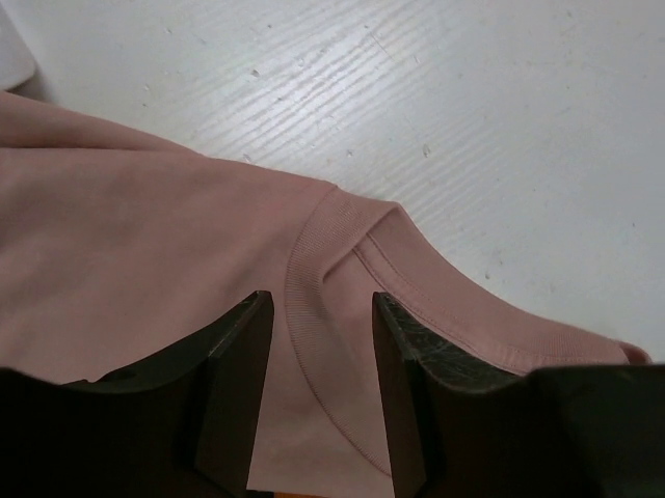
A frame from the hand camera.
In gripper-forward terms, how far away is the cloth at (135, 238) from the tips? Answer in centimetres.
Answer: About 2.0 centimetres.
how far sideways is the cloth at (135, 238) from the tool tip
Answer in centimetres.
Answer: Left: 7.0 centimetres.
